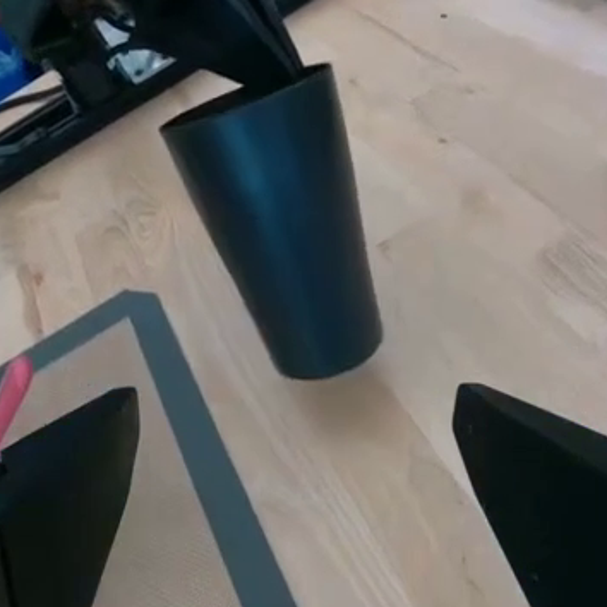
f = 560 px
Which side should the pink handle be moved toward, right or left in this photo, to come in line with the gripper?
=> right
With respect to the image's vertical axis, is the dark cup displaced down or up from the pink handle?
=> up
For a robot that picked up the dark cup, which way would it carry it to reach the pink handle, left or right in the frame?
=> left
